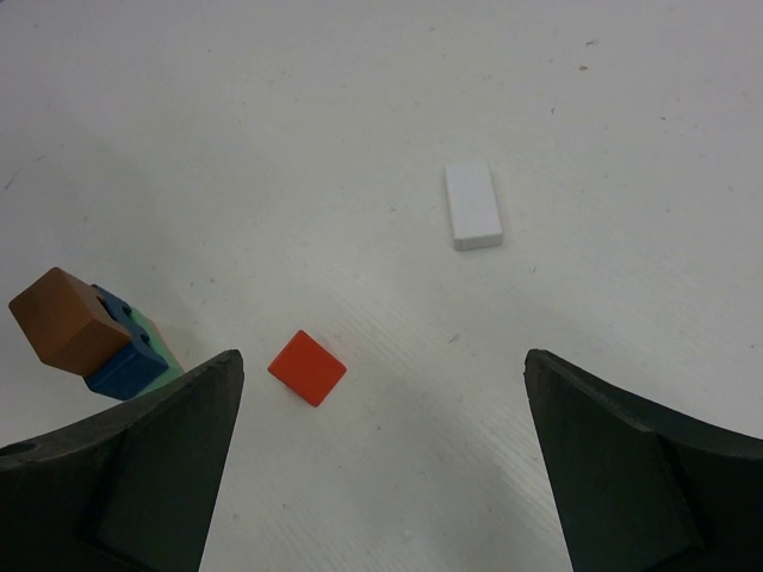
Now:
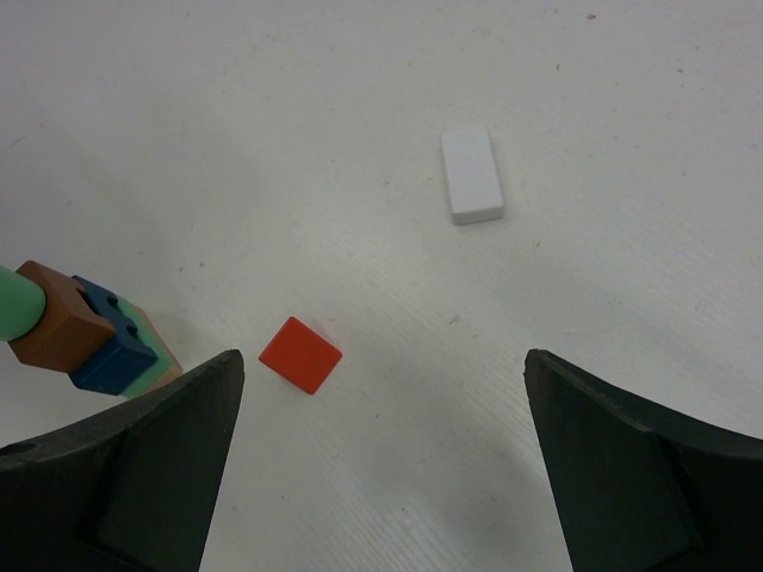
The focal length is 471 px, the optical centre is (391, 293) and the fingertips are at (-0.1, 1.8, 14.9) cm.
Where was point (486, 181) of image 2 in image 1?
[487, 211]
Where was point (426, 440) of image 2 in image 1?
[425, 452]
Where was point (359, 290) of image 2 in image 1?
[364, 308]
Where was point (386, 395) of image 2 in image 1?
[388, 408]
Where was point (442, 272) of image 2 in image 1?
[444, 293]
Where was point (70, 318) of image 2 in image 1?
[92, 322]
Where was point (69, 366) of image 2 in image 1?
[86, 369]
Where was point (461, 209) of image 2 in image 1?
[463, 235]
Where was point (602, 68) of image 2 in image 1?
[593, 113]
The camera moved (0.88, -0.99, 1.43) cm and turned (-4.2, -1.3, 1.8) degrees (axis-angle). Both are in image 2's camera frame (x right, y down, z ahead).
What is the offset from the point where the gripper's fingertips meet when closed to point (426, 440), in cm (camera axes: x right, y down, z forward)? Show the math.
Match in image 1: (425, 452)
Lens distortion: small
Corrected for the turn = (425, 452) rotated by (4.2, 1.3, -1.8) degrees = (439, 413)
Disparity in y = 413 - 440 = -27 px
Pixels from centre = 413 - 293 = 120 px
Depth = (focal length * move down - pixels from centre * move ahead) / disparity = (471 * (-0.99) - 120 * 1.43) / (-27) = (-466.29 - 171.6) / (-27) = -637.89 / (-27) = 23.6 cm
Right of the camera = (x - centre x) * depth / focal length = (426 - 391) * 23.6 / 471 = 1.8 cm
Down from the camera = (y - centre y) * depth / focal length = (440 - 293) * 23.6 / 471 = 7.4 cm
From the fingertips = (right, down, depth) - fingertips = (1.8, 7.4, 23.6) - (-0.1, 1.8, 14.9) = (1.9, 5.6, 8.7) cm
If I closed now, would that point be between the fingertips? no
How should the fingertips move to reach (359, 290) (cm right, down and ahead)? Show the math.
Match in image 1: (364, 308)
Lens distortion: small
Corrected for the turn = (364, 308) rotated by (4.2, 1.3, -1.8) degrees = (375, 274)
Disparity in x = 375 - 359 = 16 px
Pixels from centre = 375 - 391 = -16 px
Depth = (focal length * move right - pixels from centre * move ahead) / disparity = (471 * 0.88 - (-16) * 1.43) / 16 = (414.48 - (-22.88)) / 16 = 437.36 / 16 = 27.3 cm
Right of the camera = (x - centre x) * depth / focal length = (359 - 391) * 27.3 / 471 = -1.9 cm
Down from the camera = (y - centre y) * depth / focal length = (290 - 293) * 27.3 / 471 = -0.2 cm
From the fingertips = (right, down, depth) - fingertips = (-1.9, -0.2, 27.3) - (-0.1, 1.8, 14.9) = (-1.8, -2.0, 12.4) cm
If I closed now, would that point be between the fingertips? no
